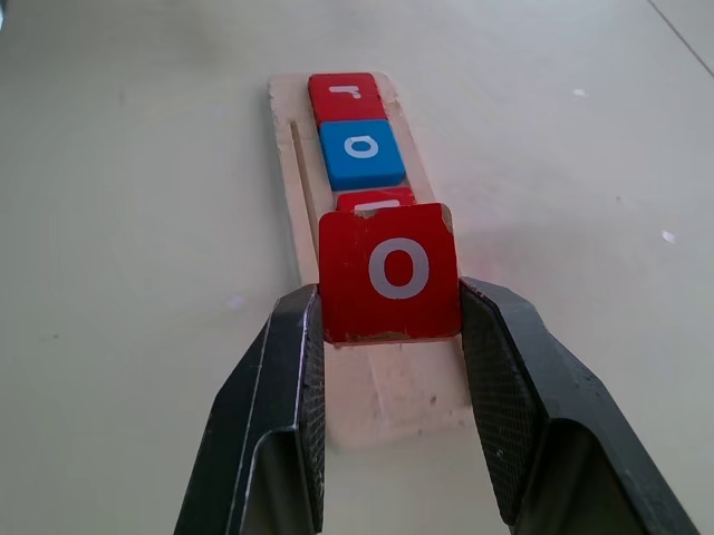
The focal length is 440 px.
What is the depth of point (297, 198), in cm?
17.9
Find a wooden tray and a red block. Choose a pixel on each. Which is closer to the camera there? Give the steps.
Wooden tray: at (387, 390), depth ≈ 14.7 cm
Red block: at (387, 259), depth ≈ 9.9 cm
Compare the depths: 9.9 < 14.7
Closer: red block
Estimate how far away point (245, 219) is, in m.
0.176
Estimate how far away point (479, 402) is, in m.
0.087
